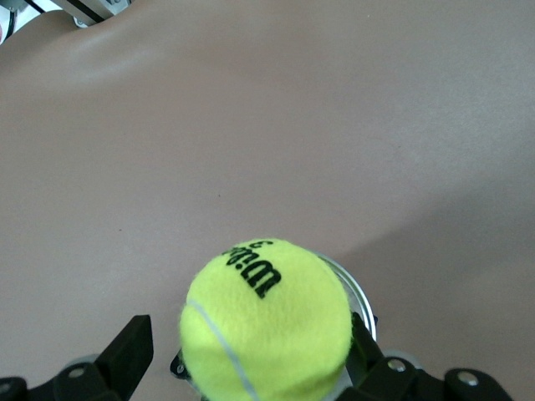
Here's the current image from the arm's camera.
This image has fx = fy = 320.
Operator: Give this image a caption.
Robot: A robot gripper with a bright tennis ball over a beige surface.
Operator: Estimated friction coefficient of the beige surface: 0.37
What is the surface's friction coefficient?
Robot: 0.37
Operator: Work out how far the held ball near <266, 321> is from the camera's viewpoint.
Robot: 11.7 cm
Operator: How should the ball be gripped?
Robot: Firmly but gently, around its middle.
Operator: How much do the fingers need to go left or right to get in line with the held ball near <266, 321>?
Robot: 0.9 cm to the right
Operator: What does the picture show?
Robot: A yellow-green tennis ball sits between black gripper fingers, with a clear rounded rim behind it, above a plain beige surface.
